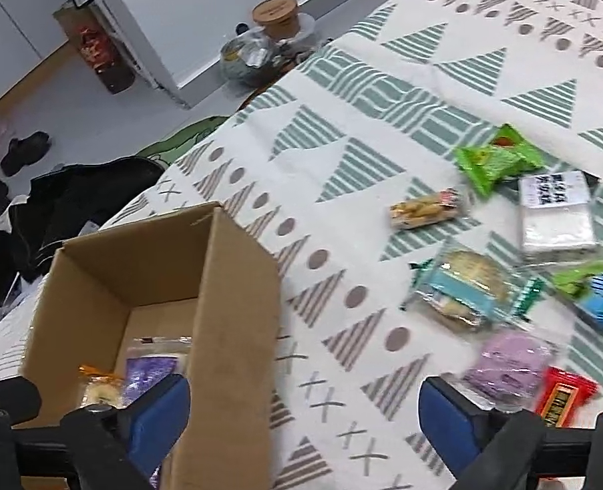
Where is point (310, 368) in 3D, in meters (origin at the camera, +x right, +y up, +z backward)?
(0.006, -0.084, -0.332)

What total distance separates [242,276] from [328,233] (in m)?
0.100

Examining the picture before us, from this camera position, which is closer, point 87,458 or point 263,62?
point 87,458

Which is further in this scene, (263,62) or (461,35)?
(263,62)

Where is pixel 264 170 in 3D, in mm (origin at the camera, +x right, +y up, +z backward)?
(-34, 70, -464)

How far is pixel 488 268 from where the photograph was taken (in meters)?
0.305

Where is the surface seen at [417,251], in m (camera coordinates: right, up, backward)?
(0.084, -0.004, -0.356)

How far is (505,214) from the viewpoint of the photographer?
0.345 m

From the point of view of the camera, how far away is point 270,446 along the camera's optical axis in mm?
308

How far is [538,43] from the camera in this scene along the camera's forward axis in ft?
1.412

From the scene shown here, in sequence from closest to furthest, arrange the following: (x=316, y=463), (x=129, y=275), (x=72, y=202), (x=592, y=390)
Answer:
(x=592, y=390) → (x=316, y=463) → (x=129, y=275) → (x=72, y=202)

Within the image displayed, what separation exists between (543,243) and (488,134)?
5.11 inches

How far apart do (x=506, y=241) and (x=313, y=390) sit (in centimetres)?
16.9

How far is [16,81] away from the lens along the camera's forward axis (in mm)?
2172

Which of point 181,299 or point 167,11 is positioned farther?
point 167,11

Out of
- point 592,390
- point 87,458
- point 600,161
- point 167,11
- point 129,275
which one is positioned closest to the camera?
point 87,458

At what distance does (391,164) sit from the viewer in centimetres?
41.3

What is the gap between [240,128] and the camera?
51.4 centimetres

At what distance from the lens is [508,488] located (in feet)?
0.207

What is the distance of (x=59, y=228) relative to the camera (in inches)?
38.65

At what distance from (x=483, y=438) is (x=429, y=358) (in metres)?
0.213

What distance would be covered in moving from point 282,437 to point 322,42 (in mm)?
1374

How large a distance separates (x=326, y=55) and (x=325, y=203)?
0.742 ft
